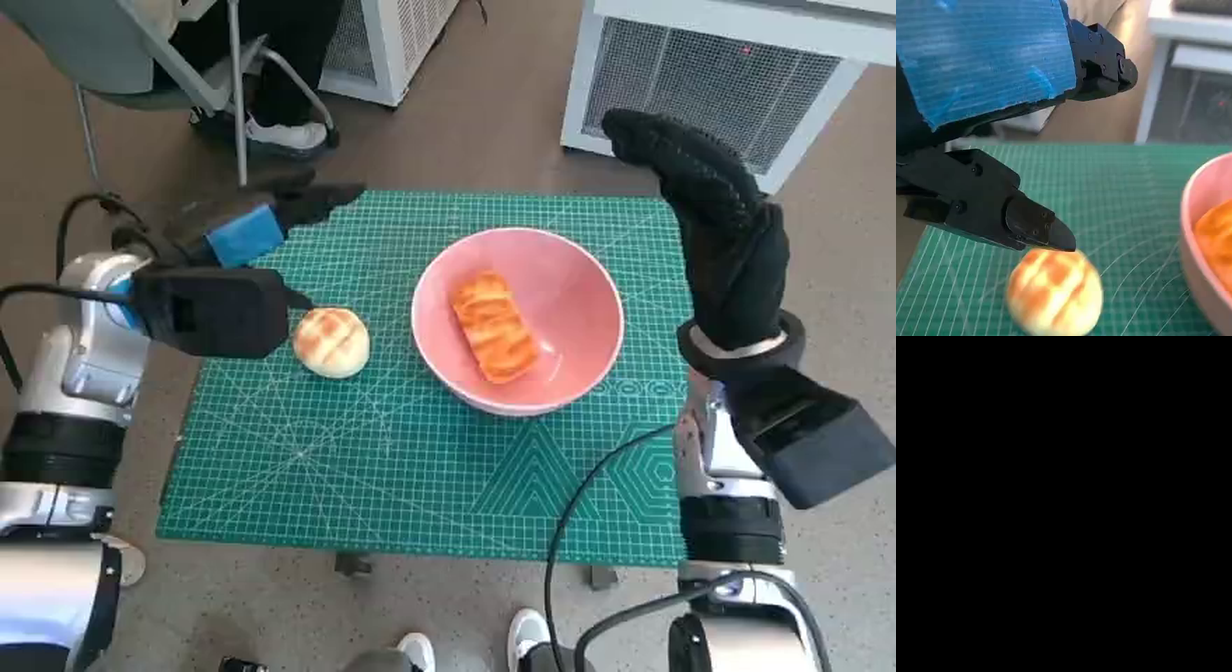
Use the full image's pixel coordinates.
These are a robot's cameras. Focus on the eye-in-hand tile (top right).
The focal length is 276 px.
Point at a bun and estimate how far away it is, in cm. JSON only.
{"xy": [1056, 295], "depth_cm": 20.3}
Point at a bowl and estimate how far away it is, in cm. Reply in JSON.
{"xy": [1202, 266], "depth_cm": 16.8}
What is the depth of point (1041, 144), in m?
0.414
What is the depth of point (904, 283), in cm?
24.8
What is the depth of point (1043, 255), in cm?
22.4
